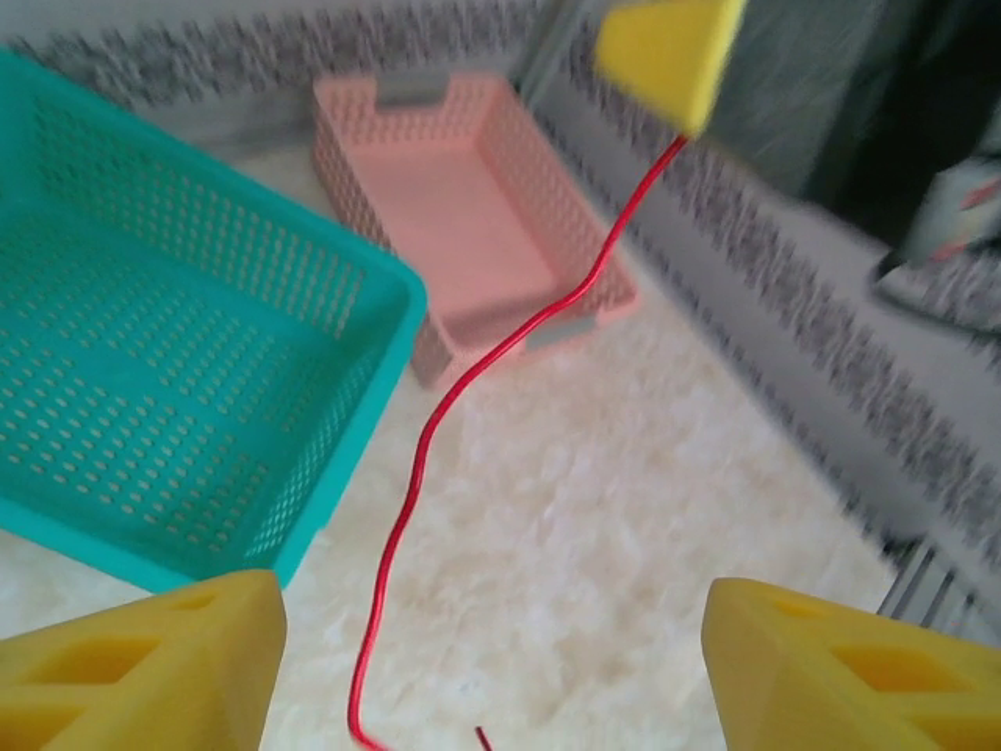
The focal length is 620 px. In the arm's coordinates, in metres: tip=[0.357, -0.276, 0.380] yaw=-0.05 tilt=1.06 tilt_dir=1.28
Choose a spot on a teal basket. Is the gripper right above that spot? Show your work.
Teal basket: at (207, 343)
Spot straight below the gripper: (267, 716)
Gap right in the picture ≈ -0.092 m
Gap up in the picture ≈ 0.249 m
Picture right, in the arm's axes = (cos(yaw), sin(yaw)) = (cos(-0.05), sin(-0.05)) = (0.999, -0.050)
Picture up, in the arm's axes = (-sin(yaw), cos(yaw)) = (0.050, 0.999)
Move = gap right × picture right + gap up × picture up = -0.092 × (0.999, -0.050) + 0.249 × (0.050, 0.999) = (-0.079, 0.253) m
New position = tip + move = (0.357, -0.276) + (-0.079, 0.253) = (0.278, -0.023) m
Distance to move = √((-0.079)² + 0.253²) = 0.265 m
Lined up (within 0.02 m)? 0.265 ≥ 0.02, so no
